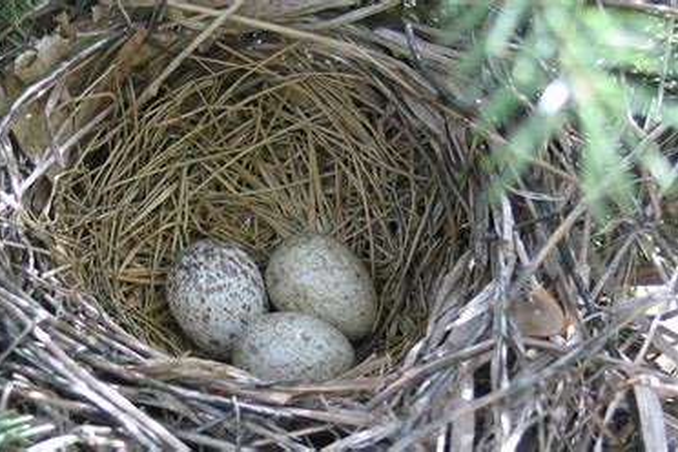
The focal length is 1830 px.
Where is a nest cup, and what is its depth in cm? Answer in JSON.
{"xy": [256, 179], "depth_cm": 40.3}
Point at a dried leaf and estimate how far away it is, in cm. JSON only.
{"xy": [538, 314], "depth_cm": 31.6}
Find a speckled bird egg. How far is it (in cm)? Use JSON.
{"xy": [215, 294], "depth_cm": 37.8}
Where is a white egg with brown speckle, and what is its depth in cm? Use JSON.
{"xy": [292, 349], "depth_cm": 35.7}
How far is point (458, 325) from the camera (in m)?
0.327
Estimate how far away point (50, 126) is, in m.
0.361
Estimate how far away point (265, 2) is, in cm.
37.4
